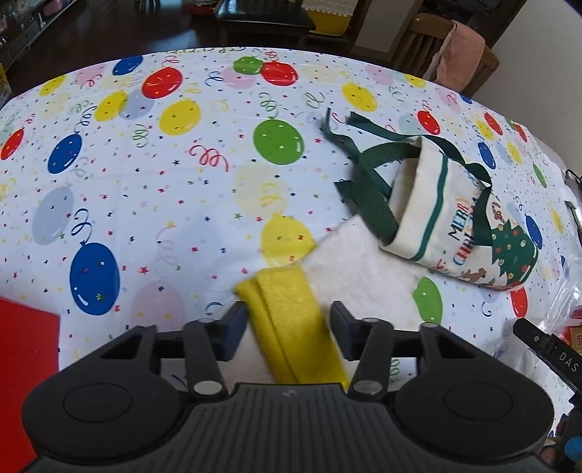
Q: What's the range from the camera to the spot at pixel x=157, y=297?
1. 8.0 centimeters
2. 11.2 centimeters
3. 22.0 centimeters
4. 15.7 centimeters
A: 4. 15.7 centimeters
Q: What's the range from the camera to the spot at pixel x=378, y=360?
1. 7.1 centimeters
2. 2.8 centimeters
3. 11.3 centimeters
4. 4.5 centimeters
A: 1. 7.1 centimeters
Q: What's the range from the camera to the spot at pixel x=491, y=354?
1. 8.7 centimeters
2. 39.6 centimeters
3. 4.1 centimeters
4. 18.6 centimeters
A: 4. 18.6 centimeters
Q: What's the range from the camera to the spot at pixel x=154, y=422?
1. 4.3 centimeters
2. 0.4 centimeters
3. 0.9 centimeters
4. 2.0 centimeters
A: 1. 4.3 centimeters
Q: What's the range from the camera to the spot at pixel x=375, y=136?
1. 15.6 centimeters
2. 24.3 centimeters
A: 2. 24.3 centimeters
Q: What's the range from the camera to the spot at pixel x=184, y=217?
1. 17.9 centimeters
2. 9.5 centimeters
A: 1. 17.9 centimeters
